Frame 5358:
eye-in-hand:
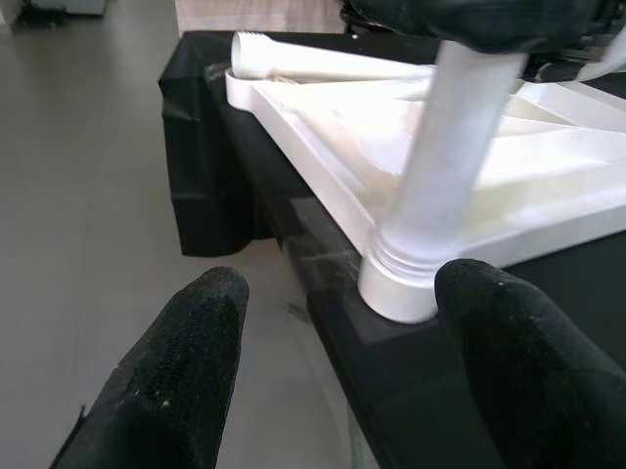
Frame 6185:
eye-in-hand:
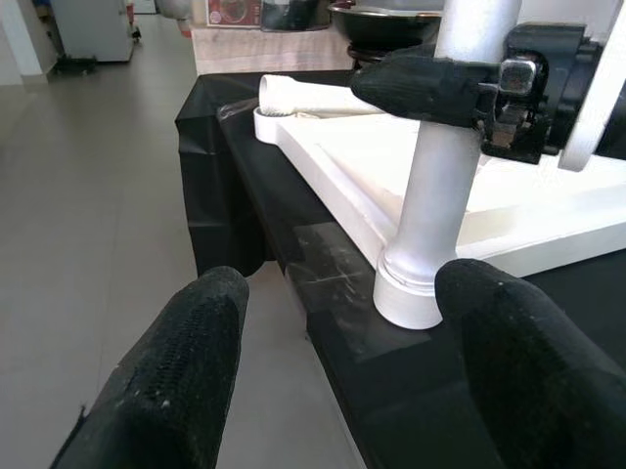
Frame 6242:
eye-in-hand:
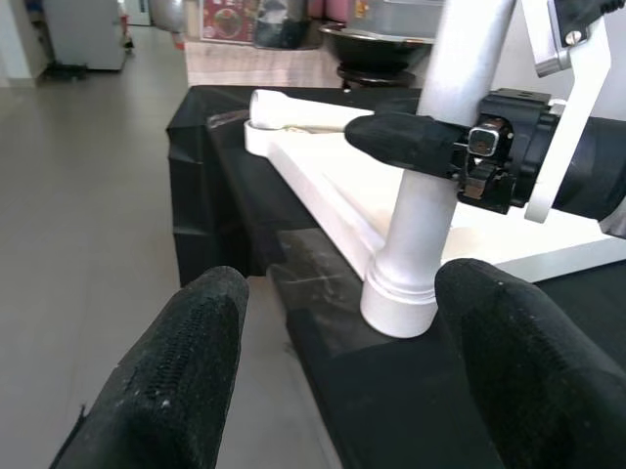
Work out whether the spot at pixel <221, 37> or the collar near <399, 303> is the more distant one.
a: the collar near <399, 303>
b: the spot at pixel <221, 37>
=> b
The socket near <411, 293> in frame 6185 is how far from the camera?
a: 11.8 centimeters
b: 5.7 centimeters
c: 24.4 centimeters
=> c
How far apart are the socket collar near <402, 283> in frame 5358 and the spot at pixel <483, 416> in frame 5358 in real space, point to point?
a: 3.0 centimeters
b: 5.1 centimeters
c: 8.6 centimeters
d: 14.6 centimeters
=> d
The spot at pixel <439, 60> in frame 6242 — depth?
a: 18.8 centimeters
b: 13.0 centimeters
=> a
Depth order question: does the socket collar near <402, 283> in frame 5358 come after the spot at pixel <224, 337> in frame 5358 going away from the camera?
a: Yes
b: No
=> a
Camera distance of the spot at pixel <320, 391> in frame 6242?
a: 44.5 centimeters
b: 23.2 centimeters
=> b
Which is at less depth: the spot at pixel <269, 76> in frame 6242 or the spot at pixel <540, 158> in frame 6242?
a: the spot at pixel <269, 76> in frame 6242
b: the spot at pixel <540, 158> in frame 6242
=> b
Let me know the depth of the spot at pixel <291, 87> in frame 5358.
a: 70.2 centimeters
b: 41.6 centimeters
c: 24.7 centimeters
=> b
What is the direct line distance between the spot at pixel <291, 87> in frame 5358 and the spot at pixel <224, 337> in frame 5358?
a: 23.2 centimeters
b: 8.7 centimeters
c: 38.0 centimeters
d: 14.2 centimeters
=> c
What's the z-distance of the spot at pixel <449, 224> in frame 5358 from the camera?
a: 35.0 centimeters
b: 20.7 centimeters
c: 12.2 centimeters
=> b
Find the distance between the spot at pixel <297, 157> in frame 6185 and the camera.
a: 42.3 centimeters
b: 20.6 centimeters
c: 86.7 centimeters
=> a
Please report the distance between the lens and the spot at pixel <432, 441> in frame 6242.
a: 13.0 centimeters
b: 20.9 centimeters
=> b
